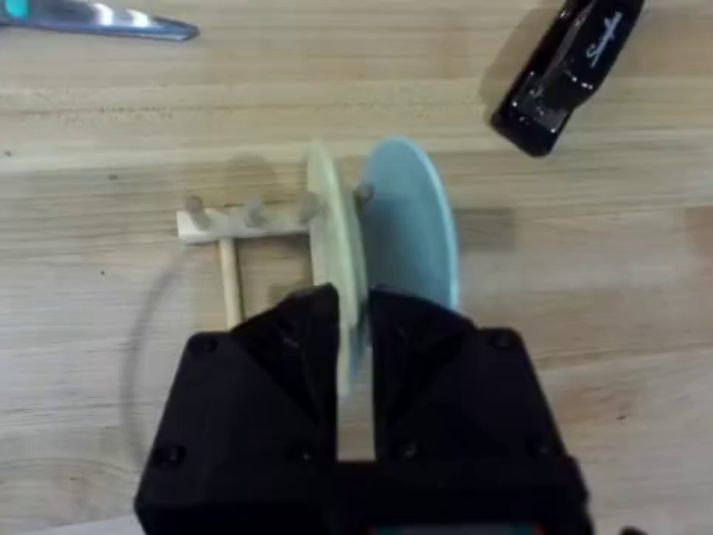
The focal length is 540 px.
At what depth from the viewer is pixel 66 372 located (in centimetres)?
27.9

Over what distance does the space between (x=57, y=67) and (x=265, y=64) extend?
0.368 feet

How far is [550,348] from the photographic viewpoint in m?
0.33

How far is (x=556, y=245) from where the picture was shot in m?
0.34

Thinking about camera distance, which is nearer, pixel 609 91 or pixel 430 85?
pixel 430 85

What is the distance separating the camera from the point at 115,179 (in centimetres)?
29.2

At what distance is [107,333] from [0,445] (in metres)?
0.07

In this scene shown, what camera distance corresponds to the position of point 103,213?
0.949ft

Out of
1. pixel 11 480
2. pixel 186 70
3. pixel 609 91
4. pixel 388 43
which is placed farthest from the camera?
pixel 609 91

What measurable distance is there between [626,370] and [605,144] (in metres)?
0.14

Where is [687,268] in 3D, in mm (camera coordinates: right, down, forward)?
(212, 0, 351)

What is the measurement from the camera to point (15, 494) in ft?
0.88

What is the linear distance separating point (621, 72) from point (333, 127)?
19.7 centimetres

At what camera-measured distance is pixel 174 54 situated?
304 millimetres

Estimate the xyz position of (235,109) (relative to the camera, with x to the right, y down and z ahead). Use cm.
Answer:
(-6.9, -9.0, 30.7)

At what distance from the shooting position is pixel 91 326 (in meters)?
0.28

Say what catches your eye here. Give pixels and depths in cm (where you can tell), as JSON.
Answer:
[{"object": "pale yellow plate", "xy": [327, 253]}, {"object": "dish rack", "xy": [257, 222], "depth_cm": 28.7}]

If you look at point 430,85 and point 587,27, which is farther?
point 430,85
